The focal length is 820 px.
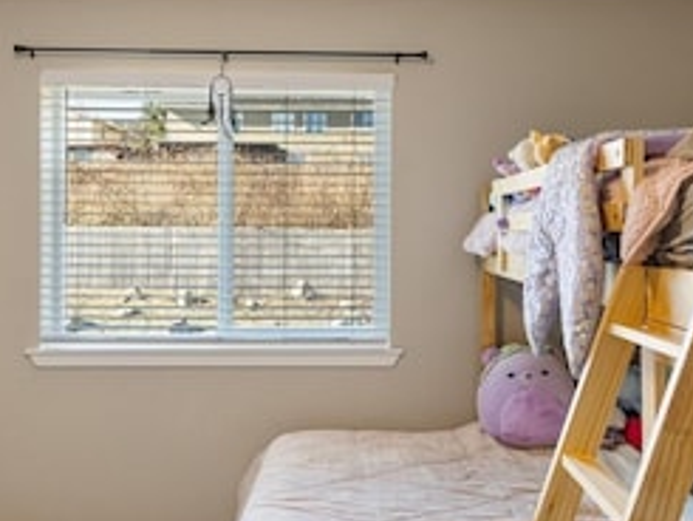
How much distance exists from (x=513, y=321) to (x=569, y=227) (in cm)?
178

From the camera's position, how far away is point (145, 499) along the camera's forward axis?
10.9 feet

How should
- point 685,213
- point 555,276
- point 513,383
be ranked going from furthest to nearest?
1. point 513,383
2. point 555,276
3. point 685,213

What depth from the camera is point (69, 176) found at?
3.32 m

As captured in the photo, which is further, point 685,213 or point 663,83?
point 663,83

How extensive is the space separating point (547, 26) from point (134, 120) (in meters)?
1.72

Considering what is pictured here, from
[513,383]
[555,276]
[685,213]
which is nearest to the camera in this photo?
[685,213]

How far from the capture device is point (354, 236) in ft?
11.1

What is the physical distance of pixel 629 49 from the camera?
3300 millimetres

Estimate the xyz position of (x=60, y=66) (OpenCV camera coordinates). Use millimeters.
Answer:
(-1139, -779, 3254)

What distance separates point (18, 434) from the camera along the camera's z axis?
3.31 m

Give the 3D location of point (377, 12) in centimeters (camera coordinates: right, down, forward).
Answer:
(13, -100, 326)

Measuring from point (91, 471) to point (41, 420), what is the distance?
29 centimetres

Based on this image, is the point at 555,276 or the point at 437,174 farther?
the point at 437,174

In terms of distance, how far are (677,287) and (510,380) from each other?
1.80 metres

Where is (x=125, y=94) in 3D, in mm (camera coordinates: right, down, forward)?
(-896, -678, 3317)

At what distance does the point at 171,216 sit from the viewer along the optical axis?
3.34m

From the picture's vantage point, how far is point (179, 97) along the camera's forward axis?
3.32 meters

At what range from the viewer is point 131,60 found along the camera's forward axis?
3252mm

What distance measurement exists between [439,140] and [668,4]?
42.9 inches

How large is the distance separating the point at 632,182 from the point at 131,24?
7.81 ft

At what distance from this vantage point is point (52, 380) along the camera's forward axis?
3.30 metres
